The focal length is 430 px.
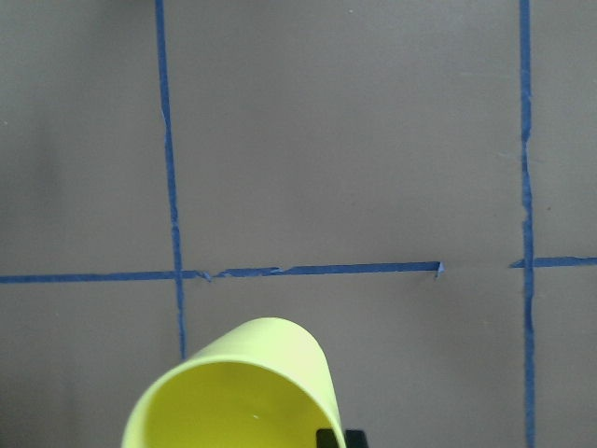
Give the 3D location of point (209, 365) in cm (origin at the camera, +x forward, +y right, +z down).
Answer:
(20.1, -4.2, 6.6)

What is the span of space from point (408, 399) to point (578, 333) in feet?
0.641

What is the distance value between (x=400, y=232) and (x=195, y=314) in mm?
261

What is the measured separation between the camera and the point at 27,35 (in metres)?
0.531

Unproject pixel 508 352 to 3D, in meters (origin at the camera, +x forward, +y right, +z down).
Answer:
(0.470, 0.228, 0.142)

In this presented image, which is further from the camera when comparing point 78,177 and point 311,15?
point 78,177

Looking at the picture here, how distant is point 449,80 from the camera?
464 mm

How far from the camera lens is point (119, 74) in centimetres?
51.6

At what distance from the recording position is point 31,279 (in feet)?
1.801

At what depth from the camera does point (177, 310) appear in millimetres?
523

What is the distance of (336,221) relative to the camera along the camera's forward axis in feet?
1.606

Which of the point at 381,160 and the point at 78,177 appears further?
the point at 78,177

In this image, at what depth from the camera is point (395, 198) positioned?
479mm

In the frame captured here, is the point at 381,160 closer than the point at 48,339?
Yes

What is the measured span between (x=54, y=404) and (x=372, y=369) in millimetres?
409

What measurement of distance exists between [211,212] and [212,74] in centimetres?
16.0

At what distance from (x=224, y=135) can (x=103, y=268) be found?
0.224 meters

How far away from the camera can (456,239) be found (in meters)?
0.472

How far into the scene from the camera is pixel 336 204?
489 mm

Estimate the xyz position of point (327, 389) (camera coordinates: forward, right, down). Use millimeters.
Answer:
(197, 13, 76)

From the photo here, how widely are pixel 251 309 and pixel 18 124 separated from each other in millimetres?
373
